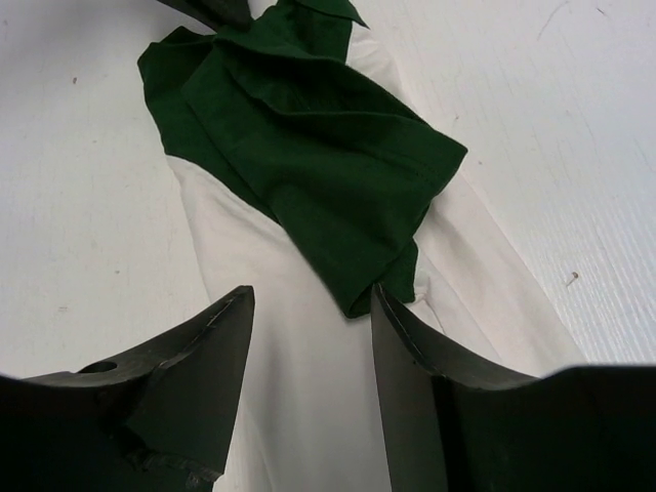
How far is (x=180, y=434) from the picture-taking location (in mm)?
79

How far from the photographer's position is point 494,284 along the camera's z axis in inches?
9.15

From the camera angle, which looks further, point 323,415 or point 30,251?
point 30,251

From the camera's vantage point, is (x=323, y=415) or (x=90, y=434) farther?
(x=323, y=415)

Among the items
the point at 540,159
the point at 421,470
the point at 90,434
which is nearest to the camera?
the point at 90,434

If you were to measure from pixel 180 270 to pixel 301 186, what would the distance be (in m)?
0.104

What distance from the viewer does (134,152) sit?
307mm

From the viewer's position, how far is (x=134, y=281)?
27.4 centimetres

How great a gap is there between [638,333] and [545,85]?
16.6cm

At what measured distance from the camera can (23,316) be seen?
0.280 meters

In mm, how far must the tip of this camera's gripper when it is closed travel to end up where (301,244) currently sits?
88

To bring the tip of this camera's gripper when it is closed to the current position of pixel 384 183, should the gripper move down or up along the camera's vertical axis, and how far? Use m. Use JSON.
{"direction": "up", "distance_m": 0.053}

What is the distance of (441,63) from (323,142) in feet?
0.384

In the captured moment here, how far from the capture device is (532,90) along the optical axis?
268 mm

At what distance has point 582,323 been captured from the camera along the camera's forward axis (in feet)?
0.724

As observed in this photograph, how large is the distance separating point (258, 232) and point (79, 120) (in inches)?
7.87

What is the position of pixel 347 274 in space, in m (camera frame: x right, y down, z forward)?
(0.011, 0.012, 0.216)

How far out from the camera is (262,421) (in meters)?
0.231

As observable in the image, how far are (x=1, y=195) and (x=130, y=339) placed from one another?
6.91 inches

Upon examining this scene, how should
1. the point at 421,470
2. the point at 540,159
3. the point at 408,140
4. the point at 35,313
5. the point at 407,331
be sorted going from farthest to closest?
1. the point at 35,313
2. the point at 540,159
3. the point at 408,140
4. the point at 407,331
5. the point at 421,470

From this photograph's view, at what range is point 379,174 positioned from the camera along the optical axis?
22.0 centimetres

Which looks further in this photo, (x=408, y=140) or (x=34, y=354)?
(x=34, y=354)

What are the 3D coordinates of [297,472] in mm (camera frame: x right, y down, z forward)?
(-17, 121, 219)

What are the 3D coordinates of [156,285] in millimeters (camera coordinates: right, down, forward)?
(-116, 23, 270)

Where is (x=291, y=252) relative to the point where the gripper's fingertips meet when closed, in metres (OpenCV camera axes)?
(-0.017, -0.016, 0.103)

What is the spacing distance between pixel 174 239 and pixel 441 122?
200 millimetres

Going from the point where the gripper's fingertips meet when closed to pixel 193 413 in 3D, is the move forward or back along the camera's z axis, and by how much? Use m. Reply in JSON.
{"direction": "back", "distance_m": 0.064}
